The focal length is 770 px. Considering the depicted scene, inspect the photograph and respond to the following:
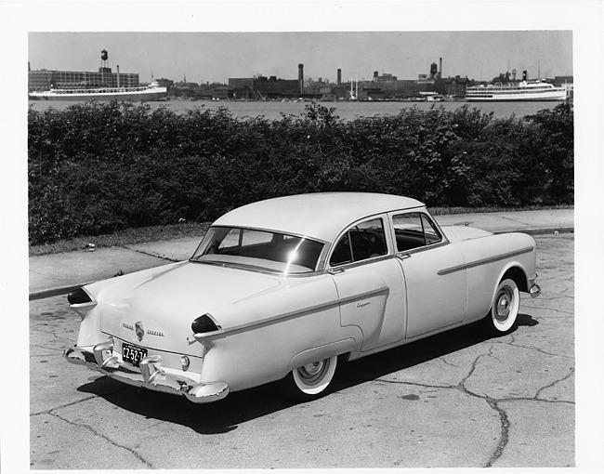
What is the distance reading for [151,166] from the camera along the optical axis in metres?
12.9

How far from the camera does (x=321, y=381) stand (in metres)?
5.86

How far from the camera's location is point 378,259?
20.6 ft

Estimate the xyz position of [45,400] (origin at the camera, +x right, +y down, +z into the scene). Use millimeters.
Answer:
(-1966, 1253, 5898)

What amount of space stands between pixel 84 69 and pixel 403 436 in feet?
27.4

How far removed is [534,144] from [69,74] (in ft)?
29.4

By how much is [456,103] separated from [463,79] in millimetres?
2197

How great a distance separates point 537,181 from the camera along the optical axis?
1522 centimetres

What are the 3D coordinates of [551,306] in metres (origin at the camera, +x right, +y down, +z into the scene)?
(2.73, 0.76, 8.41)

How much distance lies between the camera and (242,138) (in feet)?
44.9

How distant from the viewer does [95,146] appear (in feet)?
43.1

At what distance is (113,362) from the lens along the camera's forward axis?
5559 millimetres

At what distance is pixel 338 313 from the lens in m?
5.72

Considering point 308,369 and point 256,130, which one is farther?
point 256,130

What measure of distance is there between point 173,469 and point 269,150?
964cm

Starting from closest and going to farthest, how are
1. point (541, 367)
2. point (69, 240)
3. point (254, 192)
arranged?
point (541, 367) → point (69, 240) → point (254, 192)

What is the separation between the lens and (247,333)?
204 inches

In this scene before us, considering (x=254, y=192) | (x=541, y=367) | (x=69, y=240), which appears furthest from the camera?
(x=254, y=192)

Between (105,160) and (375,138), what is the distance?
509 cm

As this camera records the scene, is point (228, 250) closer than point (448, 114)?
Yes

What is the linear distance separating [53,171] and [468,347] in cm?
815

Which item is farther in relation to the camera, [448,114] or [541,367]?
[448,114]

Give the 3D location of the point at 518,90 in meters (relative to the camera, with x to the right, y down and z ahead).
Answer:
(3.59, -2.42, 12.70)
